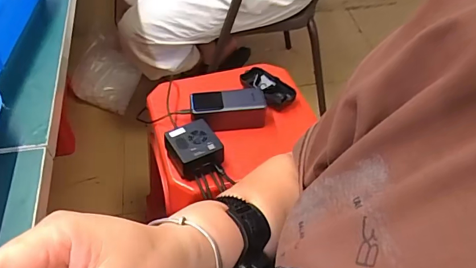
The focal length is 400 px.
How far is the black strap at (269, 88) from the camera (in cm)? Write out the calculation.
Edges: (244, 72), (291, 104)
Actual span ≈ 10.9 cm
Span in pixels = √((291 − 244)² + (104 − 72)²) = 57 px
Depth = focal length × actual span / span in pixels = 400 × 10.9 / 57 = 76.5 cm
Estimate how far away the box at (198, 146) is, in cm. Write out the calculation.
Edges: (185, 124), (207, 173)
Actual span ≈ 8.8 cm
Span in pixels = √((207 − 185)² + (173 − 124)²) = 54 px
Depth = focal length × actual span / span in pixels = 400 × 8.8 / 54 = 65.2 cm
